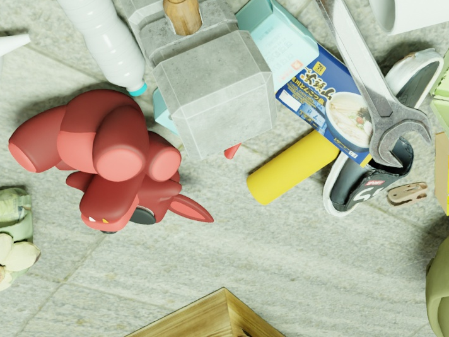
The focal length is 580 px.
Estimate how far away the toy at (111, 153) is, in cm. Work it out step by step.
Endpoints: (88, 90), (204, 222)
True size ≈ 18.8 cm
Size in pixels = sqrt((204 - 88)^2 + (222 - 90)^2) = 176 px
Distance from the camera = focal length * true size / size in pixels = 580 * 18.8 / 176 = 62.0 cm
